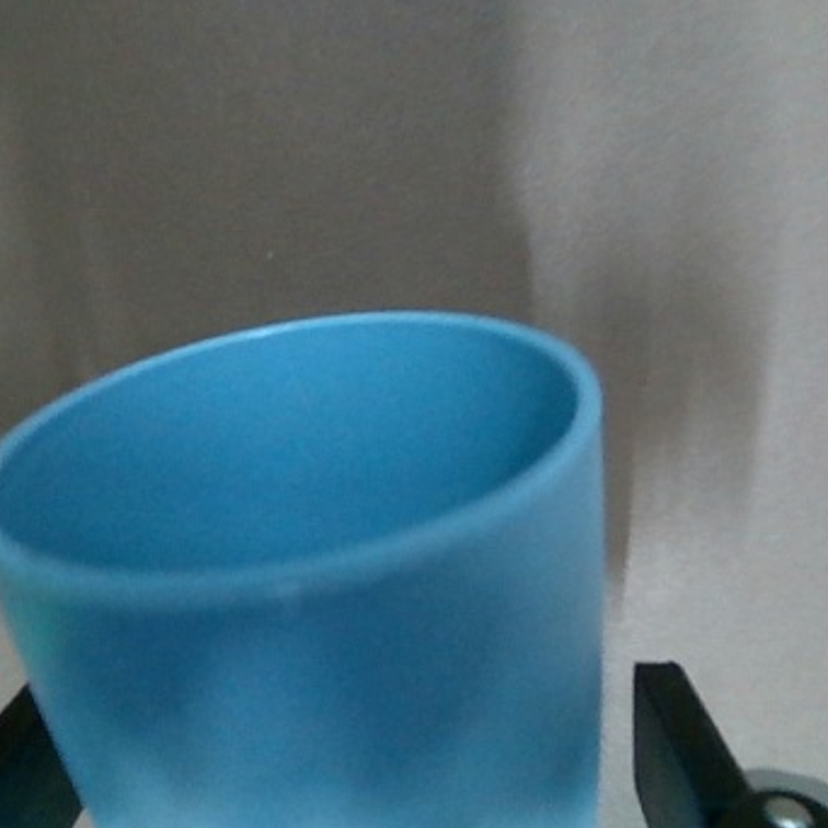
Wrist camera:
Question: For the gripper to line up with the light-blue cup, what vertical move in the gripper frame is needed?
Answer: 3.5 cm up.

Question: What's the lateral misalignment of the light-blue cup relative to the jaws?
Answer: 1.0 cm left.

